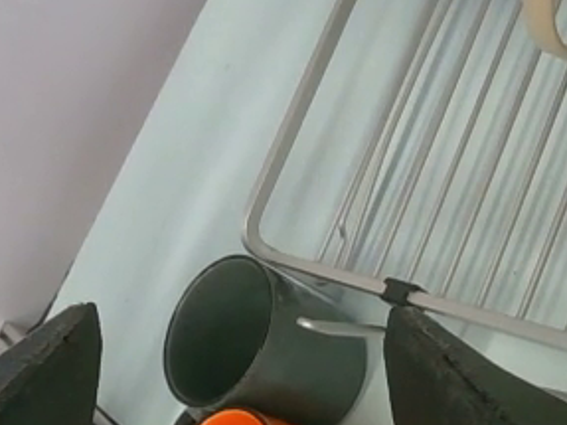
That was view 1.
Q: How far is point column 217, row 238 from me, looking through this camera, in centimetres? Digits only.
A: 62
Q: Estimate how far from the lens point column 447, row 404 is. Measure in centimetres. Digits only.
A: 10
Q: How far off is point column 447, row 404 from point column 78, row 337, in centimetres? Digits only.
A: 6
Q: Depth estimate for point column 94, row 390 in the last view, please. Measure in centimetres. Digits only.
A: 14
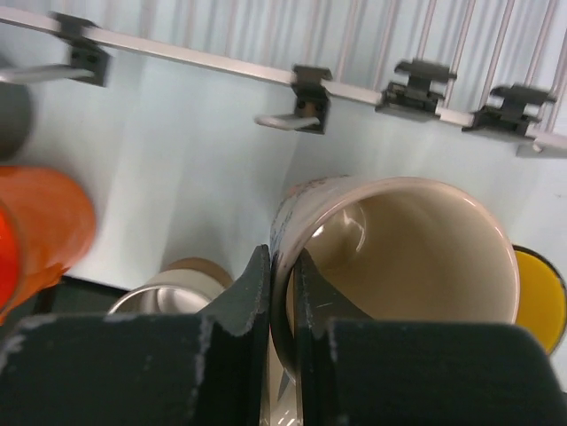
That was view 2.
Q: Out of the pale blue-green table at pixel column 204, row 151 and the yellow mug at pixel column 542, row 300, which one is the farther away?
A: pale blue-green table
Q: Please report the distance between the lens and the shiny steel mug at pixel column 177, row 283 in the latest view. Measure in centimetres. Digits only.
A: 21
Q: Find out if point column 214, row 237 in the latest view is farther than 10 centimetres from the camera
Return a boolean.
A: True
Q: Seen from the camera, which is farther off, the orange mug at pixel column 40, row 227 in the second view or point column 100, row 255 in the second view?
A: point column 100, row 255 in the second view
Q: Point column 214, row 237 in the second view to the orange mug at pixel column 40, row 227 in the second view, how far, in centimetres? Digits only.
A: 11
